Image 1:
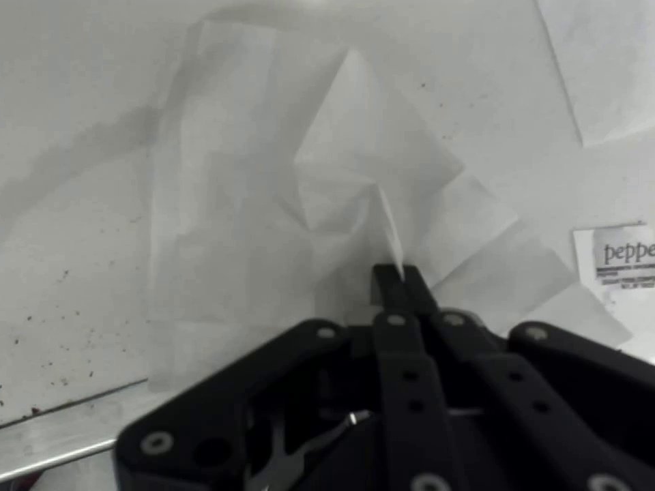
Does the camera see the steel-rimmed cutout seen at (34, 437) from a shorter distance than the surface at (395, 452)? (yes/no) No.
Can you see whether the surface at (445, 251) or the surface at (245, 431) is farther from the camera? The surface at (445, 251).
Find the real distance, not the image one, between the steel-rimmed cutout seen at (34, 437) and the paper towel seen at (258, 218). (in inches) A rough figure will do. 4 inches.
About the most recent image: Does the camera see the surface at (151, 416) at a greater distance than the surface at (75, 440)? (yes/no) No.
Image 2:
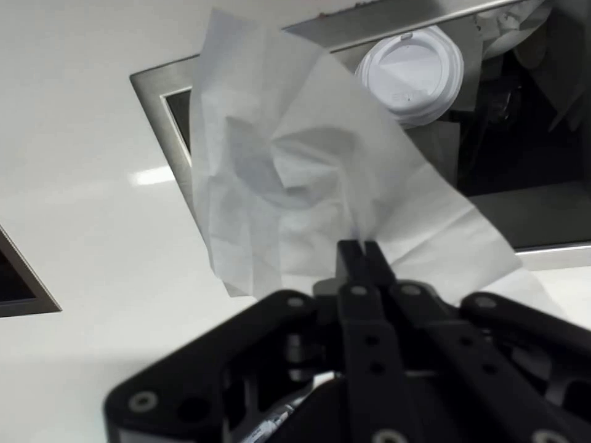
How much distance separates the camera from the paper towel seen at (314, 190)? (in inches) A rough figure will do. 7 inches.
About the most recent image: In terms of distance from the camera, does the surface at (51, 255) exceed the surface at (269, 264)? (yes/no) Yes.
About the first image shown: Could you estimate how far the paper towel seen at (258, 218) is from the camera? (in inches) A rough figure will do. 7 inches.
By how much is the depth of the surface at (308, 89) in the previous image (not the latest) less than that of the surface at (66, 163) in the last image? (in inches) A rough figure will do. 6 inches.
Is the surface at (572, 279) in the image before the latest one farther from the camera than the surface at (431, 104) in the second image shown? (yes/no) No.
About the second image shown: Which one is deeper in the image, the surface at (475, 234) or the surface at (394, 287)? The surface at (475, 234).
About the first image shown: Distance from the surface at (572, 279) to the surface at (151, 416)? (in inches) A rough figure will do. 6 inches.
